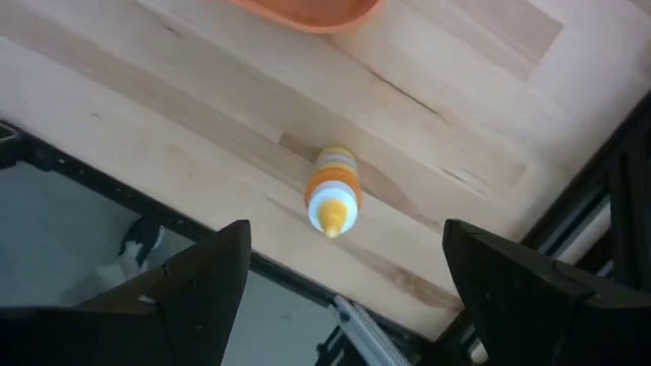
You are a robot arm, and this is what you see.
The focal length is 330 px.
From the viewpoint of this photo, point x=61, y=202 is 0.293 m away.
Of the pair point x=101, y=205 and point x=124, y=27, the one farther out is point x=101, y=205.
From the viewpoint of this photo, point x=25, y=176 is 0.286 m away.
